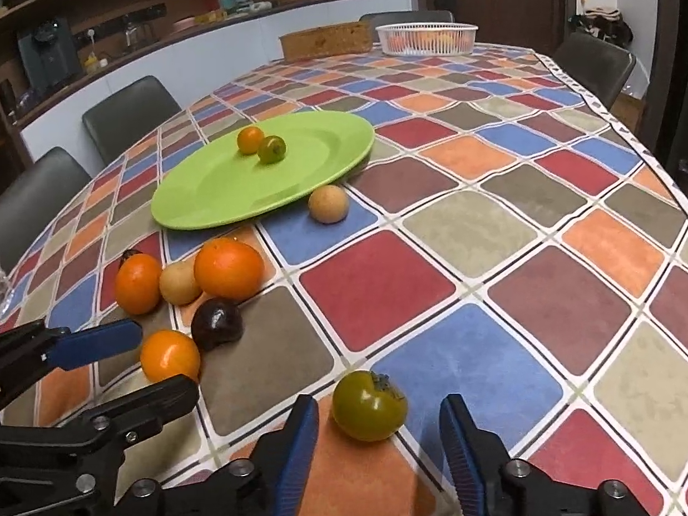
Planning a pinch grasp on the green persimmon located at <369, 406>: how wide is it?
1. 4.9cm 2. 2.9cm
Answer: 2
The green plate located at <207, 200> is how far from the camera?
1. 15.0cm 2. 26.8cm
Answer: 2
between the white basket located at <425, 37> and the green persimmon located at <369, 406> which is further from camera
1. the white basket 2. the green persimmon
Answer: 1
